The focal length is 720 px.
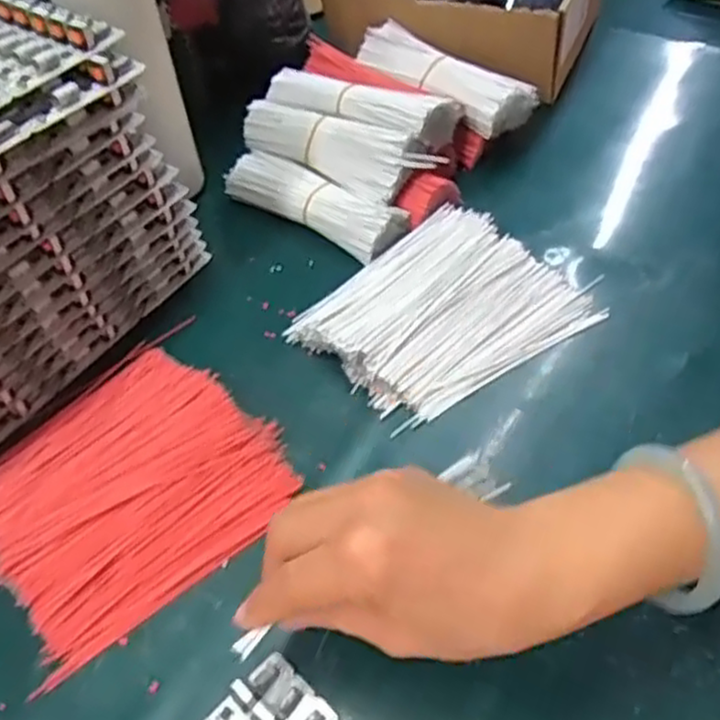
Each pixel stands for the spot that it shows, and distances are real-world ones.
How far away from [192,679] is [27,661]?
83 millimetres

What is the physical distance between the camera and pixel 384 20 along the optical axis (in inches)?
23.90

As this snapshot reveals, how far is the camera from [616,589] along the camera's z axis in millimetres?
279

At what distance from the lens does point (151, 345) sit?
0.481 m

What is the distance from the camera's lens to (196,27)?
58.4 cm

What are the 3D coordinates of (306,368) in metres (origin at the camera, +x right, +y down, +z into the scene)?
(-0.034, 0.006, 0.464)

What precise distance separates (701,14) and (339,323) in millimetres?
516

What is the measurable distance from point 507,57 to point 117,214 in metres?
0.349

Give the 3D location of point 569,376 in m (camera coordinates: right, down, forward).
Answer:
(0.128, 0.010, 0.445)

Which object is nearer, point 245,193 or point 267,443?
point 267,443

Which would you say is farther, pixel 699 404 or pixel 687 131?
pixel 687 131

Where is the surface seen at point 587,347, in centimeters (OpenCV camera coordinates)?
(14.3, -0.8, 45.6)

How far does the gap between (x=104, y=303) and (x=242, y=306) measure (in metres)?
0.090

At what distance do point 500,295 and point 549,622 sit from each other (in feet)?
0.813

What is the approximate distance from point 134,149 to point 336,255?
159 mm

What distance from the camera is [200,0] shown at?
561 millimetres

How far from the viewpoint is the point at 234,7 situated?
589 millimetres

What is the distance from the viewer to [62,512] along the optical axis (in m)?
0.382

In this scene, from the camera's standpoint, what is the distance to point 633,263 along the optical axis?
0.496 metres

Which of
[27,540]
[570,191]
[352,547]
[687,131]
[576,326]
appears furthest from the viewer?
[687,131]

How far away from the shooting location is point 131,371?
18.14 inches

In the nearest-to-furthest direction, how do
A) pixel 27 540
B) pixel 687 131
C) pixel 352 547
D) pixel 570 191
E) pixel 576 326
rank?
pixel 352 547 < pixel 27 540 < pixel 576 326 < pixel 570 191 < pixel 687 131

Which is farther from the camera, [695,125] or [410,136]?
[695,125]
